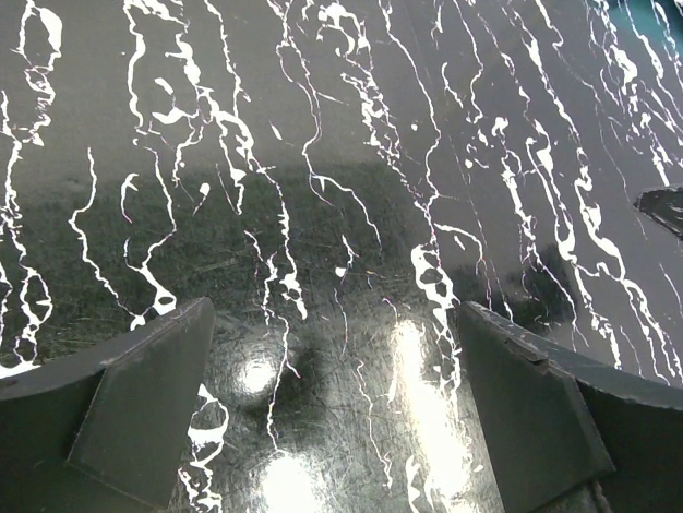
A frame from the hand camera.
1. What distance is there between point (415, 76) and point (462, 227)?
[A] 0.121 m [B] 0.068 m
[A] 0.121 m
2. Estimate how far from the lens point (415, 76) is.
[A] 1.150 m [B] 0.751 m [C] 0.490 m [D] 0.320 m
[D] 0.320 m
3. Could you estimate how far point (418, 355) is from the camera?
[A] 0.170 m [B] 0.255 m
[B] 0.255 m
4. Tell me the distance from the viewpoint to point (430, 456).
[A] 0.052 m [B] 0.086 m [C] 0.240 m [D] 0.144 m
[C] 0.240 m
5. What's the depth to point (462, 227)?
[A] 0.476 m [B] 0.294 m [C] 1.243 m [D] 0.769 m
[B] 0.294 m
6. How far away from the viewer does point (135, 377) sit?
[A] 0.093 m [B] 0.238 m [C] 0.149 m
[A] 0.093 m
